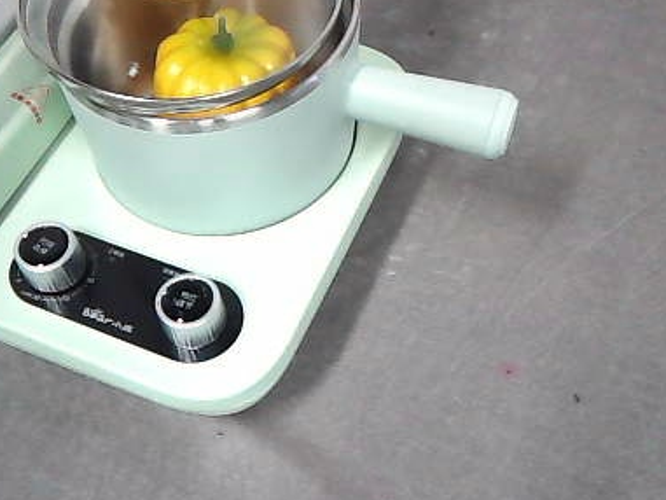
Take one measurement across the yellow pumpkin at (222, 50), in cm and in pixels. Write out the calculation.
Actual span ~ 7.3 cm
Edges: (154, 73), (282, 31)
Span in pixels = sqrt((282 - 154)**2 + (73 - 31)**2) = 135 px
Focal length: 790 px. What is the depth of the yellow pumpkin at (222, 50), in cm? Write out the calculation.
Distance from the camera = focal length * actual span / span in pixels = 790 * 7.3 / 135 = 42.7 cm
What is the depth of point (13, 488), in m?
0.428
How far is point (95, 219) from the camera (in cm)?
44.4
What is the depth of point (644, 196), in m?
0.483
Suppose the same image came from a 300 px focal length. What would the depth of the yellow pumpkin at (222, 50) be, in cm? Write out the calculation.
Distance from the camera = focal length * actual span / span in pixels = 300 * 7.3 / 135 = 16.2 cm
